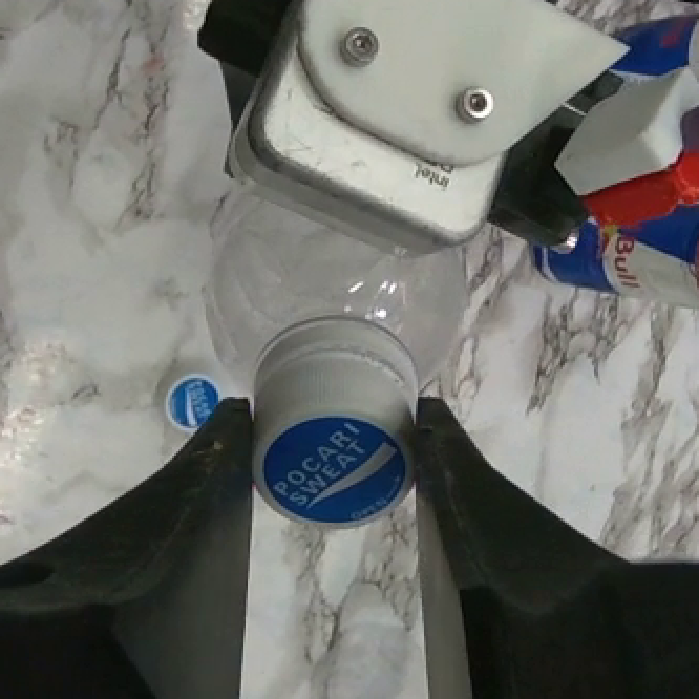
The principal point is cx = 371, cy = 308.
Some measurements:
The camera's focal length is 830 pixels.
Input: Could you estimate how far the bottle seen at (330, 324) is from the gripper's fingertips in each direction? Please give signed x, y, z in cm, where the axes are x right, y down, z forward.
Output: (-0.1, -1.7, -0.1)
